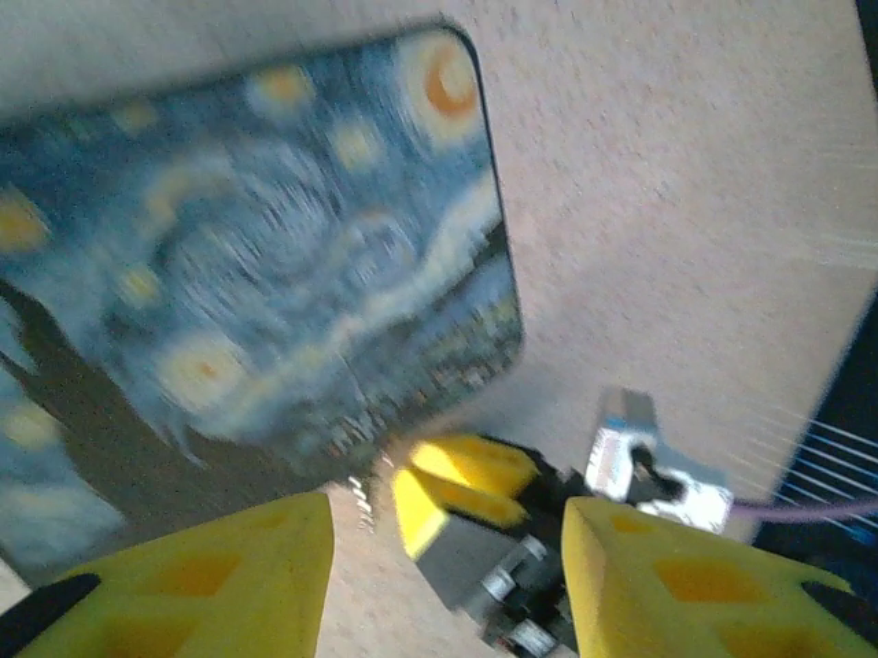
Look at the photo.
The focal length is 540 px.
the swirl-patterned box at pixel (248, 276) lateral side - Left.
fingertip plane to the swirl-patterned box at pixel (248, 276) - 7 cm.
